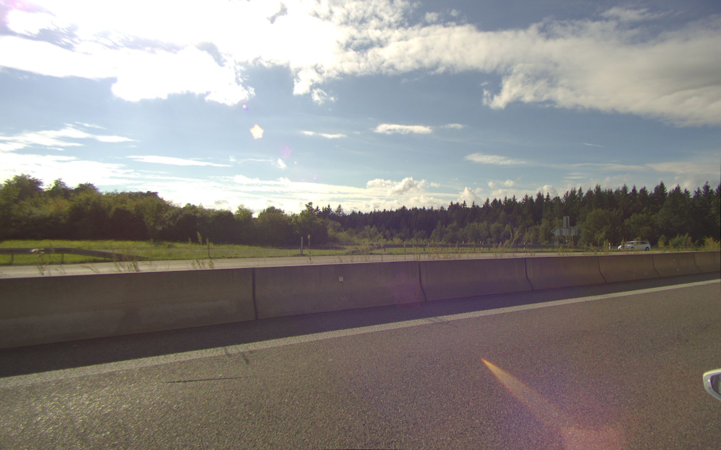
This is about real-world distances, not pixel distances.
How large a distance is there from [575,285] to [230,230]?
36069mm

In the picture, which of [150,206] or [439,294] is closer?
[439,294]

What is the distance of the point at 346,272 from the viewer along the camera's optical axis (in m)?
6.97

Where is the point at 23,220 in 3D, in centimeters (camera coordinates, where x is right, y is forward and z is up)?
(-1200, 1307, 24)

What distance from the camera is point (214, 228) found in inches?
1546

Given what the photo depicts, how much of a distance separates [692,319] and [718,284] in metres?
6.24

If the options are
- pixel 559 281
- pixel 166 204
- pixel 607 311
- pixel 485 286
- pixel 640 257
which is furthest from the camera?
pixel 166 204

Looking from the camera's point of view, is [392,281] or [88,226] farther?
[88,226]

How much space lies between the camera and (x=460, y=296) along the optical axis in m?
7.90

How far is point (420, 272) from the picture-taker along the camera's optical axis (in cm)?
788

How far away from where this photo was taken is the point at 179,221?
3881cm

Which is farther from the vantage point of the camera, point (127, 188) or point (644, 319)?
point (127, 188)

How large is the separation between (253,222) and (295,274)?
114ft

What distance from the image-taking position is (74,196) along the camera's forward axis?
41.4 m

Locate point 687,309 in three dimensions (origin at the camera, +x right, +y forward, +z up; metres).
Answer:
(6.11, 6.98, -1.50)

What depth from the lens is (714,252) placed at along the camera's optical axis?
16314 mm

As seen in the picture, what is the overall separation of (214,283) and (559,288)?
7913 millimetres

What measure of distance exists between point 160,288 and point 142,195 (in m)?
43.7

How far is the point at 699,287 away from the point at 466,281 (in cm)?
681

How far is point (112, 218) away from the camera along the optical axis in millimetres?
40816

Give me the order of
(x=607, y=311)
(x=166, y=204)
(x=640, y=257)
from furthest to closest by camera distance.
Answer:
(x=166, y=204) → (x=640, y=257) → (x=607, y=311)

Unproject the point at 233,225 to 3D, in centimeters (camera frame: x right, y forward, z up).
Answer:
(-1398, 3976, 25)

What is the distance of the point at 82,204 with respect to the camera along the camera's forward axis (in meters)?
42.9
